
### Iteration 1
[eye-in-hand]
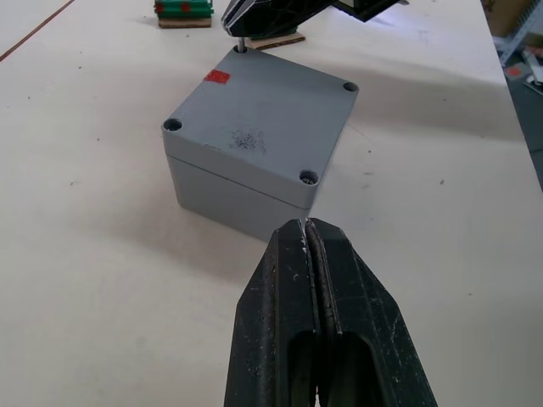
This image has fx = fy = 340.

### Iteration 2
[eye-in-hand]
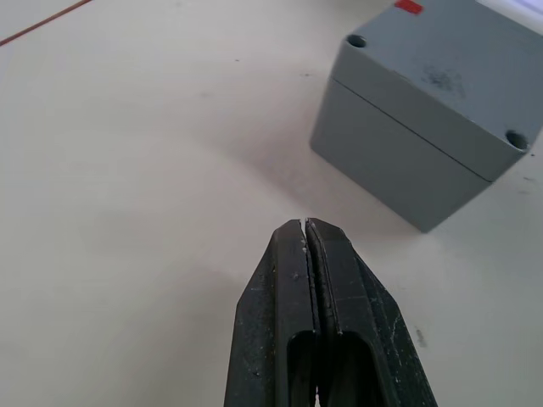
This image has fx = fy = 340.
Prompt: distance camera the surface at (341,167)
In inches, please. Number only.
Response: 6.3

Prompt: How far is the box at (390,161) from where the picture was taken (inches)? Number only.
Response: 5.6

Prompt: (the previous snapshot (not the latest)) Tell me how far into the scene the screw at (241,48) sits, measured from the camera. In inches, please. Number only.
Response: 7.0

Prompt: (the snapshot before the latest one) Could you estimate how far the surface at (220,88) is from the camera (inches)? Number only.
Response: 6.2

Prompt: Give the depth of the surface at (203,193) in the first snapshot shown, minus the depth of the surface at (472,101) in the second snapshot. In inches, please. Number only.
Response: 1.8

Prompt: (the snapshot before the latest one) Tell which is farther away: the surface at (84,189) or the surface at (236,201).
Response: surface at (84,189)

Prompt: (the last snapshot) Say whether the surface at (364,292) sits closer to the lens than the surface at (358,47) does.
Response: yep

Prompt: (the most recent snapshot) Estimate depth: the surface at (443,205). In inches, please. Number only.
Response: 5.5

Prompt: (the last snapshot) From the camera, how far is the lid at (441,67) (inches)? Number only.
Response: 4.9

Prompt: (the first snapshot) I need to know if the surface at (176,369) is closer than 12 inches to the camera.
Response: yep

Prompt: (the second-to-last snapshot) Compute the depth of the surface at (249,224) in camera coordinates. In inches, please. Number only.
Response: 6.7

